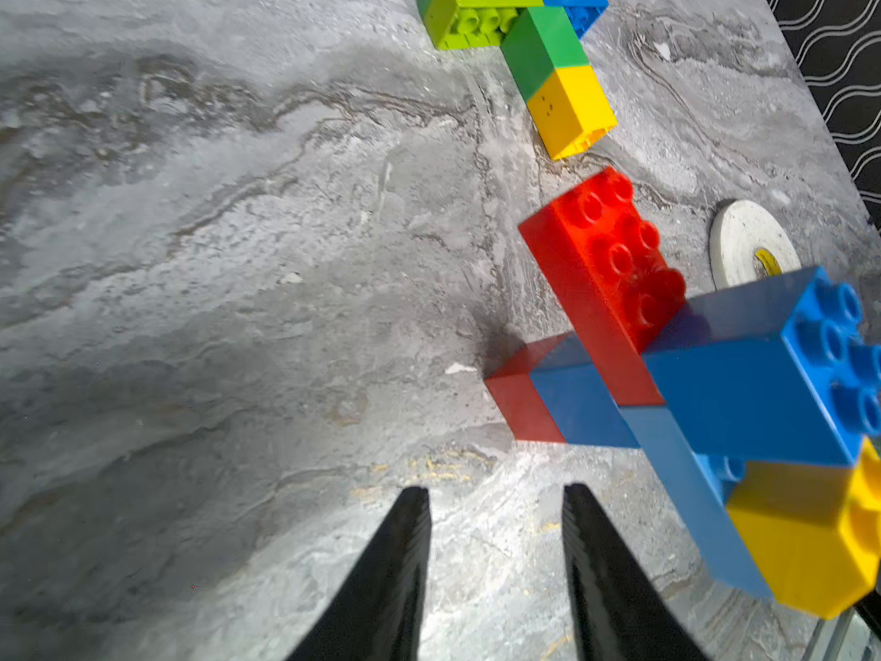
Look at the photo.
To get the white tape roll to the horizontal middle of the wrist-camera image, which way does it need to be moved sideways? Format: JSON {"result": "left"}
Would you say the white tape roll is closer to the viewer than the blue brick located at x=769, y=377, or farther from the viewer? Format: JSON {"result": "farther"}
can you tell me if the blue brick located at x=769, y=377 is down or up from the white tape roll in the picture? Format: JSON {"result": "down"}
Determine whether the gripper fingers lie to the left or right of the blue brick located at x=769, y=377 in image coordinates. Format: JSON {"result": "left"}
